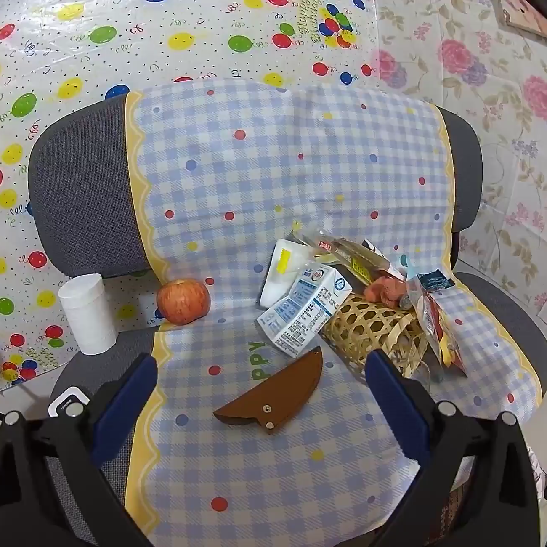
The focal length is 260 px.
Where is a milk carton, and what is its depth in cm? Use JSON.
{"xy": [318, 291], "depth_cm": 27.5}
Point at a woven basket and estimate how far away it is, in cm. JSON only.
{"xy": [360, 327], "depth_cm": 25.6}
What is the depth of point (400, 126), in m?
0.351
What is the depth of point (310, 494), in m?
0.176
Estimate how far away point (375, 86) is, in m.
0.557
